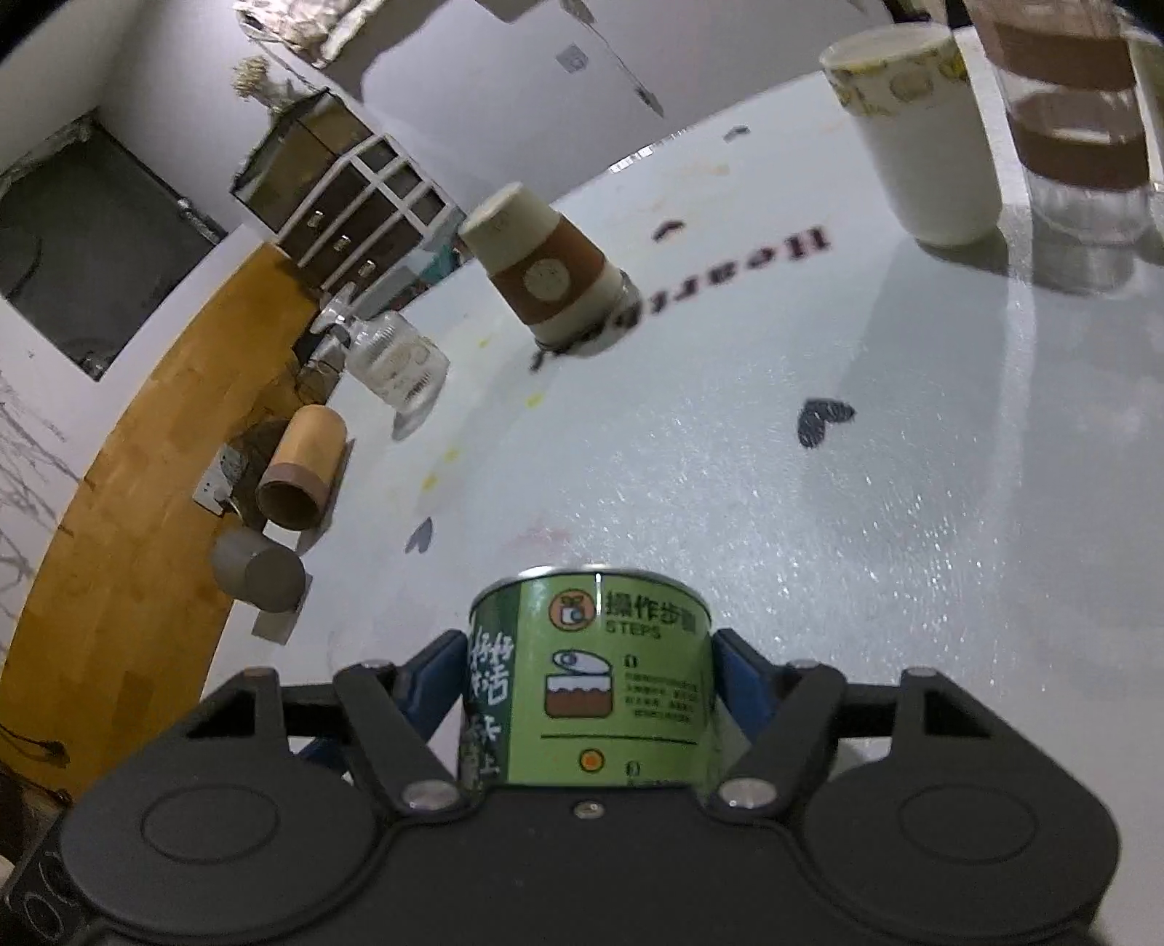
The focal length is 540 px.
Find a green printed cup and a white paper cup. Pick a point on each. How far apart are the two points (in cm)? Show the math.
Green printed cup: pixel (591, 685), depth ≈ 9.8 cm
White paper cup: pixel (915, 162), depth ≈ 16.0 cm
Difference in the image plane ≈ 21.9 cm
Depth difference = 16.0 - 9.8 = 6.2 cm
Distance = √(difference in the image plane² + depth difference²) = √(21.9² + 6.2²) = 22.8 cm
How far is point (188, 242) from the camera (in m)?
1.113
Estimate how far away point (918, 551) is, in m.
0.146
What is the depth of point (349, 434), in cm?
57.0
